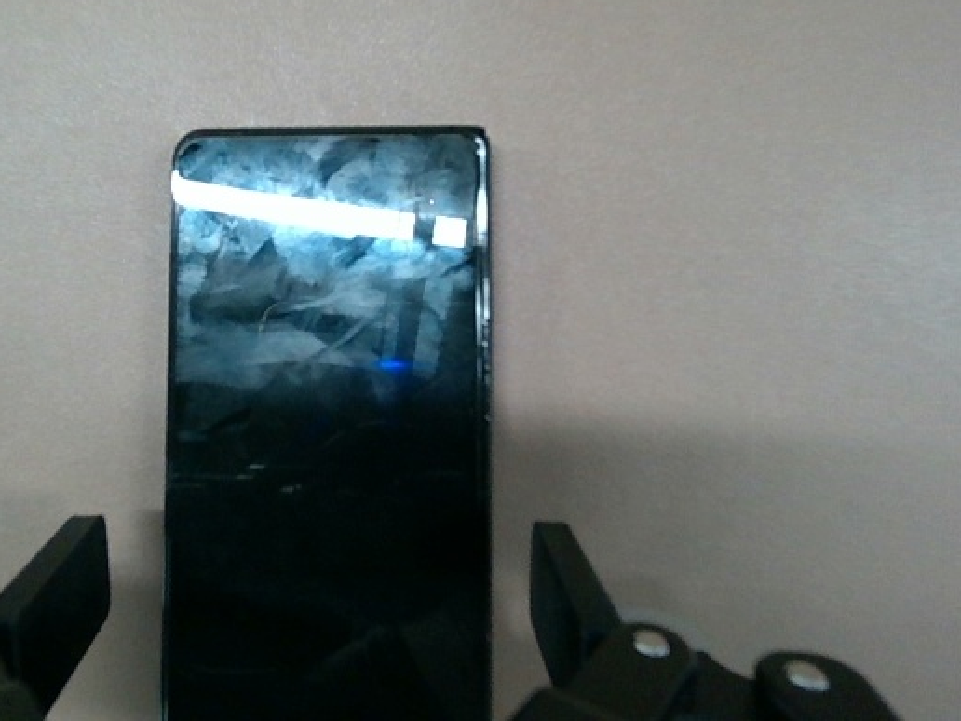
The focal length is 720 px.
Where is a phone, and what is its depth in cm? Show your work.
Pixel: (328, 414)
Opposite edges: (168, 423), (487, 423)
Size in the image = 487 - 168 = 319 px
Actual size ≈ 7.1 cm
Distance from the camera = focal length · actual size / size in the image = 720 · 7.1 / 319 = 16.0 cm
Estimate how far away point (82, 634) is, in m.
0.137
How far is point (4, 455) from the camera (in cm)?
17.0
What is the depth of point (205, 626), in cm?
15.6
